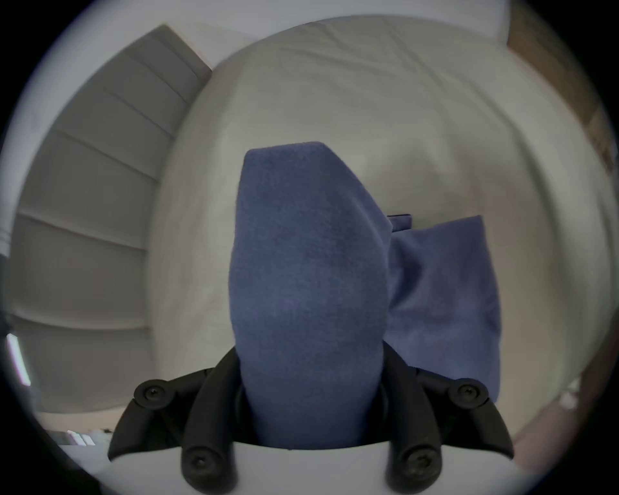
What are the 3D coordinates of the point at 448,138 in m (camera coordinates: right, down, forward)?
(0.151, -0.119, 0.137)

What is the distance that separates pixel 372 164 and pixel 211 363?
0.315 meters

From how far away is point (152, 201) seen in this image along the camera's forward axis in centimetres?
30.2

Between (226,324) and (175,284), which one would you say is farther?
(175,284)

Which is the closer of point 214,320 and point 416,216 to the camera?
point 416,216

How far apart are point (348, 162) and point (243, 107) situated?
247mm

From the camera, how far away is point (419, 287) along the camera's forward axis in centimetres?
12.8

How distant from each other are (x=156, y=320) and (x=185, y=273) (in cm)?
15.8

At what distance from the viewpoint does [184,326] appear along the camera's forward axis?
223 mm

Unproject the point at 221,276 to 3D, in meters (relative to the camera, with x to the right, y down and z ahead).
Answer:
(-0.106, 0.034, 0.204)

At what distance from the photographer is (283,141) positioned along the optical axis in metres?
0.205

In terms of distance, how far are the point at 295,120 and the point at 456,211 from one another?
219mm

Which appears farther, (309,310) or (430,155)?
(430,155)

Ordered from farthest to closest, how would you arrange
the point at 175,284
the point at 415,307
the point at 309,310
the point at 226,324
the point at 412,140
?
the point at 175,284
the point at 226,324
the point at 412,140
the point at 415,307
the point at 309,310

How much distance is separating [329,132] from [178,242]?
0.276 metres

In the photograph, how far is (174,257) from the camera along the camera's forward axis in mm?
249

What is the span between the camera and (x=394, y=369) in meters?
0.060

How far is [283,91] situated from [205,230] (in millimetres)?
256

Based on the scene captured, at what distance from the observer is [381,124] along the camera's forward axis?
0.542 ft

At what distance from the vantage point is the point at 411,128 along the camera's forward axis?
153 mm

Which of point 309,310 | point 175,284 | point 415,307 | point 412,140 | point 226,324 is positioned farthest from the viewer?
point 175,284

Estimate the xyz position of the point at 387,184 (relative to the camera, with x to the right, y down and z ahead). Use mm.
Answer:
(72, -59, 154)

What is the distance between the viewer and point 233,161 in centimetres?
23.0
